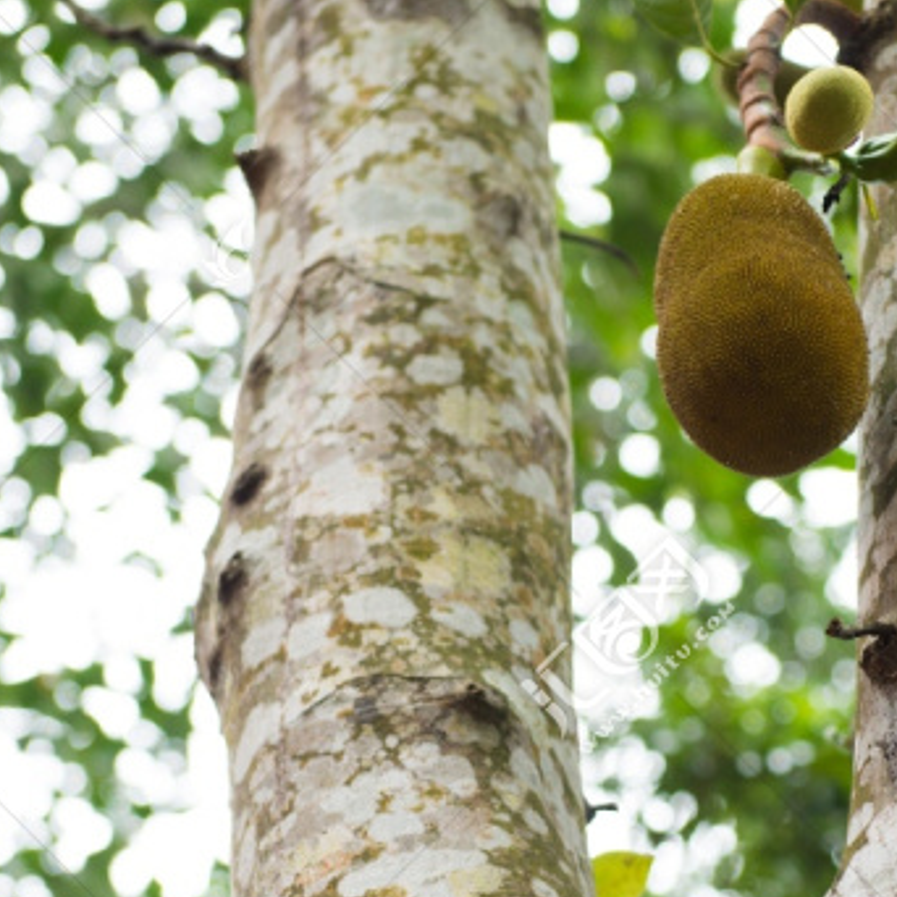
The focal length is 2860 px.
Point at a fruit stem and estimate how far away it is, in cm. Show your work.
Pixel: (764, 87)
Opposite edges: (764, 17), (769, 150)
Apparent size = √((769 − 764)² + (150 − 17)²) = 133 px
True size ≈ 10.4 cm
Distance = focal length × true size ÷ apparent size = 2860 × 10.4 ÷ 133 = 223.6 cm
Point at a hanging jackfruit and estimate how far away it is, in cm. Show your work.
Pixel: (759, 329)
Opposite edges: (727, 177), (788, 470)
Apparent size = √((788 − 727)² + (470 − 177)²) = 299 px
True size ≈ 20.8 cm
Distance = focal length × true size ÷ apparent size = 2860 × 20.8 ÷ 299 = 199.0 cm
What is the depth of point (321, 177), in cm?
226.4
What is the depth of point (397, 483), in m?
2.05
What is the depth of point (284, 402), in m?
2.14
